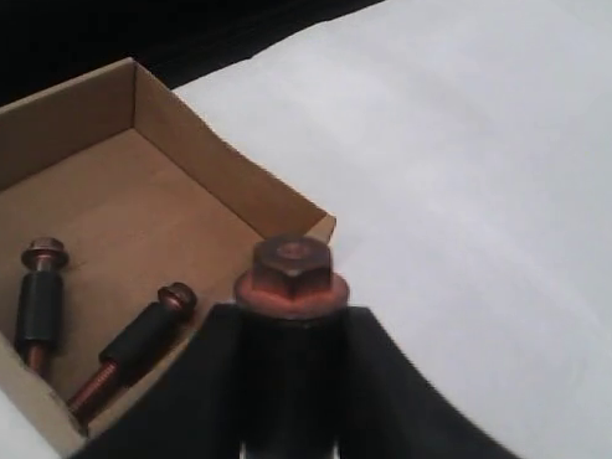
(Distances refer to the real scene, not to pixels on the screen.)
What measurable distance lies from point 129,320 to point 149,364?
0.089 ft

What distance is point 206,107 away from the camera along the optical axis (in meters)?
0.40

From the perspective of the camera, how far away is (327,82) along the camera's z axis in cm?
45.6

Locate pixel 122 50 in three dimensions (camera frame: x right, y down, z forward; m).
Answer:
(-0.129, -0.126, 0.420)

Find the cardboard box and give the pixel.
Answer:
(186, 144)

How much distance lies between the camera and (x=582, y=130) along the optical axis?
0.51 metres

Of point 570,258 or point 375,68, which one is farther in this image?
point 375,68

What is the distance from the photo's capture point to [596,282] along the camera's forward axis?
40.3 centimetres

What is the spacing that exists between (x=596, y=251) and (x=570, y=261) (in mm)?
27

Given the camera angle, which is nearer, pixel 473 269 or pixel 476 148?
pixel 473 269

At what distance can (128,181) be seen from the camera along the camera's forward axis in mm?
342

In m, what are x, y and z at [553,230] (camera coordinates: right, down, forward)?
(0.167, 0.000, 0.423)

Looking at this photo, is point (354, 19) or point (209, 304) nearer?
point (209, 304)

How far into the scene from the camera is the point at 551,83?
547 mm

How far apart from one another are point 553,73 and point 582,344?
290 millimetres

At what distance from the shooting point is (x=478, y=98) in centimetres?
50.0

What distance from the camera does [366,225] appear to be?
0.38 m

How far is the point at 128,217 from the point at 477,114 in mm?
292
